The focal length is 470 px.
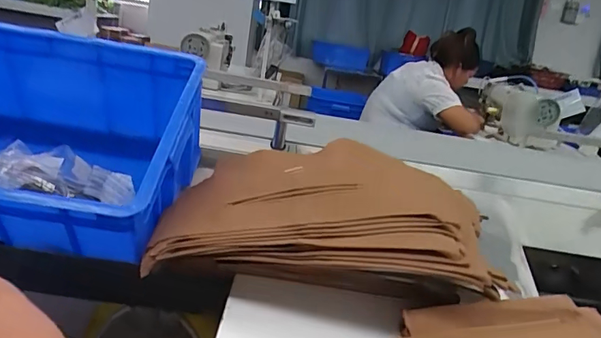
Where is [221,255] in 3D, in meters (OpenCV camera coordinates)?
(-0.088, 0.096, 0.527)

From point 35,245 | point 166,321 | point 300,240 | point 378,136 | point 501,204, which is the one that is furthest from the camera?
point 378,136

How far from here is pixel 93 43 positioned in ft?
2.493

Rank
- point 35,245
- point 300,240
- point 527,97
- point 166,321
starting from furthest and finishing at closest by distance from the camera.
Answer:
point 527,97
point 166,321
point 35,245
point 300,240

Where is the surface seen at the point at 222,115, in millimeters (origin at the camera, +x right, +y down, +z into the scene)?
(-155, -106, 934)

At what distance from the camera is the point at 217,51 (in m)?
1.756

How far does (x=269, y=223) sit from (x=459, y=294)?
24.3cm

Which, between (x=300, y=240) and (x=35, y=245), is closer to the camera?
(x=300, y=240)

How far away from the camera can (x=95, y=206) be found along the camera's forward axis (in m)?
0.550

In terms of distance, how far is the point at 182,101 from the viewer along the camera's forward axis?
689 mm

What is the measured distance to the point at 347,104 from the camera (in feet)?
7.886

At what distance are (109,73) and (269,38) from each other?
915 millimetres

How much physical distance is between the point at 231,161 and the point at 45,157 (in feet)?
0.901

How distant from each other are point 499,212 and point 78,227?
2.398ft

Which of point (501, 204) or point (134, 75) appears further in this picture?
point (501, 204)

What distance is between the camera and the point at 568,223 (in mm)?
939

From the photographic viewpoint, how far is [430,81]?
1887 mm

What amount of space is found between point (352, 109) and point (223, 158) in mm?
1620

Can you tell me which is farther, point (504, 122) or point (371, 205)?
point (504, 122)

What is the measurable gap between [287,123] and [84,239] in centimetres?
44.9

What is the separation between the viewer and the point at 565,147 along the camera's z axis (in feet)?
6.315

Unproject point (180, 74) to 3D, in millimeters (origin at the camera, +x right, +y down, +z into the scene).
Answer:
(-197, -155, 776)

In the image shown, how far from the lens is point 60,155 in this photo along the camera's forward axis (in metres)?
0.667
